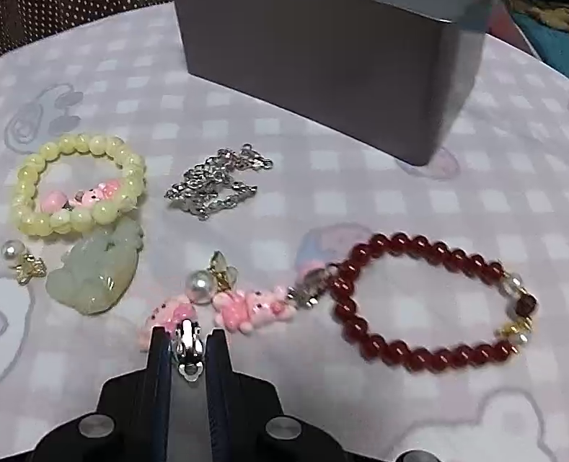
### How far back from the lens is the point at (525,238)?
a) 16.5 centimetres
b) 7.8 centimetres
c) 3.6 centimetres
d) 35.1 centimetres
a

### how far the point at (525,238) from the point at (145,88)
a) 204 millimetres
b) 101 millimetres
a

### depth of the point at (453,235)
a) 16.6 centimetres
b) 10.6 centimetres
a

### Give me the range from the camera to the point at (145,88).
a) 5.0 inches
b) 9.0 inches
b

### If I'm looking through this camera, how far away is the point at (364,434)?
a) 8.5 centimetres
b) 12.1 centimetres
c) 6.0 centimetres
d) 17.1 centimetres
b

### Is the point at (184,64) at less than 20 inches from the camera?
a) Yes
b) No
a

